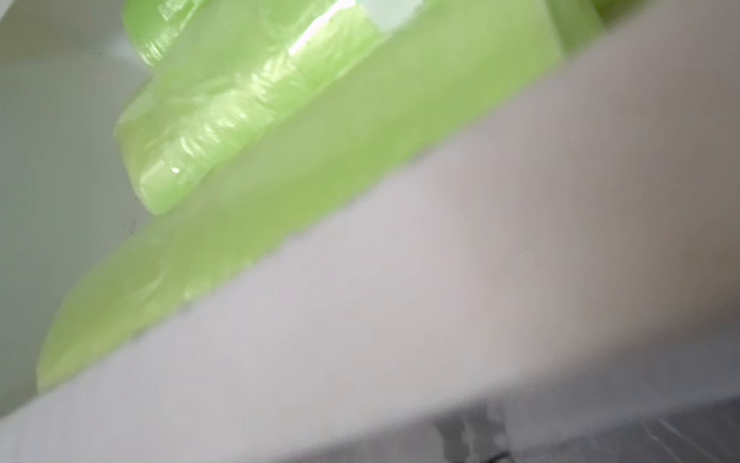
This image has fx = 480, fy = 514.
What depth does the camera see the surface at (598, 443) at, in inches?
5.8 inches
What's the distance to the surface at (706, 428) from the camera position, in inches?
4.9 inches
In this picture, how far from the camera is the surface at (578, 448), in inches?
5.9 inches
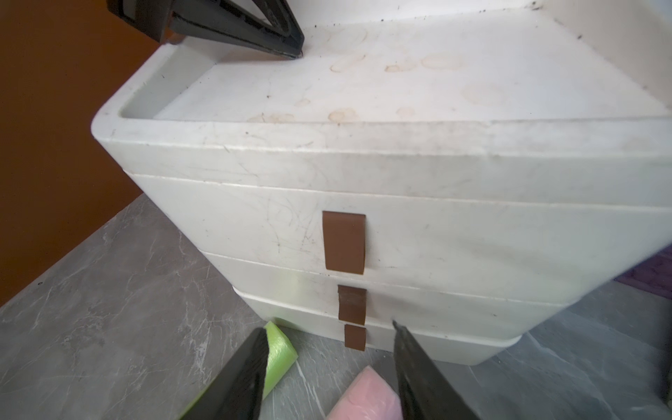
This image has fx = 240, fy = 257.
What depth does the camera see the surface at (601, 361) at, in inches?
9.1 inches
What's the distance to the surface at (534, 173) from the camera position, in inches?
2.9 inches
In this picture, how far from the camera is the surface at (455, 282), in inches?
5.2 inches
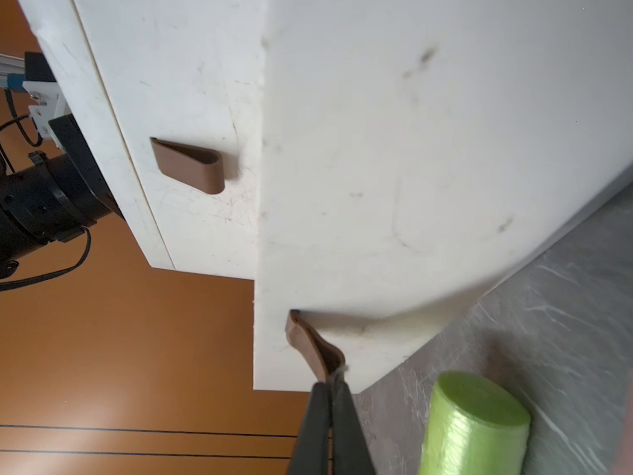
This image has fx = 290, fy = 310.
What depth does the camera see the surface at (158, 474) at, in inches?
21.5 inches
What's the distance to the surface at (38, 21) from the camera position, in inches?
4.4 inches
In this picture, how far from the camera is the surface at (42, 34), in inches?
4.6 inches
